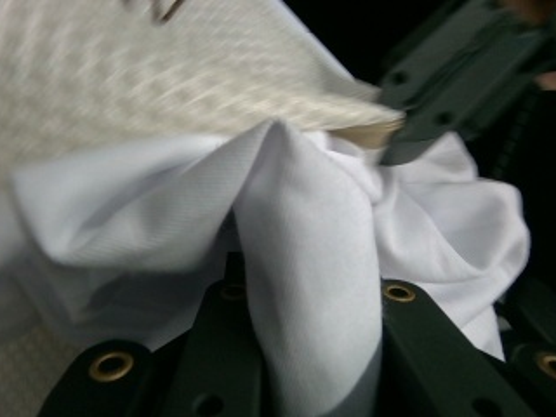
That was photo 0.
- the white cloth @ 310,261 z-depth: 6 cm
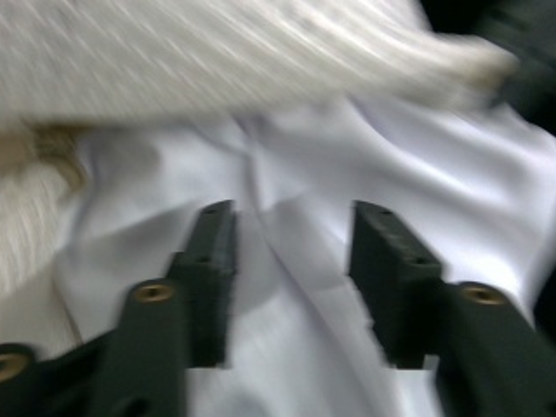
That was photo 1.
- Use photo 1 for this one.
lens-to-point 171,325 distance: 6 cm
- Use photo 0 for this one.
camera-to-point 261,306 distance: 7 cm
